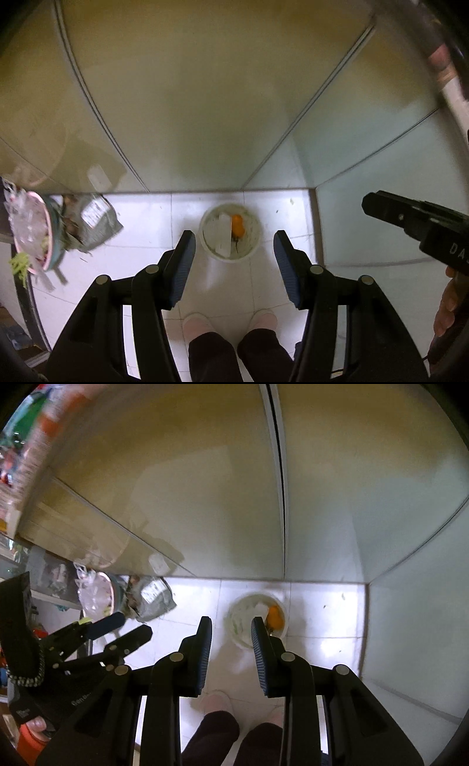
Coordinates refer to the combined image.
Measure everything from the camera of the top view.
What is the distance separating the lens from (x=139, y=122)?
25.2cm

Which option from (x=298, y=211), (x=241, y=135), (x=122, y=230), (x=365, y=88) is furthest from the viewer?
(x=298, y=211)

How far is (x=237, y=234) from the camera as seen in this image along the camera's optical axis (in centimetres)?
56.1

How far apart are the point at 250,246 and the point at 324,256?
0.377m

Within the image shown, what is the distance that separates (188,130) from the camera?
296 mm

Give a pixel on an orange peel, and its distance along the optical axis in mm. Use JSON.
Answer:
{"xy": [238, 225], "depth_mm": 557}

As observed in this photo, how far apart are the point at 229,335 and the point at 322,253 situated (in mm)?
527

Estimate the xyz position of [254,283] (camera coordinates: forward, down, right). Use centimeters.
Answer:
(60.9, 35.1, 7.0)

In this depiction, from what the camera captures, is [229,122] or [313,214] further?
[313,214]

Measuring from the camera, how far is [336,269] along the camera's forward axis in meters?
0.588

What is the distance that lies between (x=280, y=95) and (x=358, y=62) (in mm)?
130

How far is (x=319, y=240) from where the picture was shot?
723 mm

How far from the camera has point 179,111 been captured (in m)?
0.246

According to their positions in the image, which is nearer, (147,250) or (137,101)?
(137,101)

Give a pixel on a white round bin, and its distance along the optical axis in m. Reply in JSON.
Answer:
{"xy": [255, 234], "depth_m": 0.532}

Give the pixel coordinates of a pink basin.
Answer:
(32, 232)

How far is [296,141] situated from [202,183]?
0.329 metres

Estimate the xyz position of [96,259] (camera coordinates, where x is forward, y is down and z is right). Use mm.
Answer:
(499, 265, -528)

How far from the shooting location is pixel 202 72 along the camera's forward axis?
18.1 centimetres

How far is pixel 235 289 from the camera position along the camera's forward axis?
589 millimetres

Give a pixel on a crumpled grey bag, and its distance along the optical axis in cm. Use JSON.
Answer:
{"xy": [94, 219], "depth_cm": 49.3}

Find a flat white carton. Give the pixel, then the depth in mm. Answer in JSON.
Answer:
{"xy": [222, 234], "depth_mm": 549}
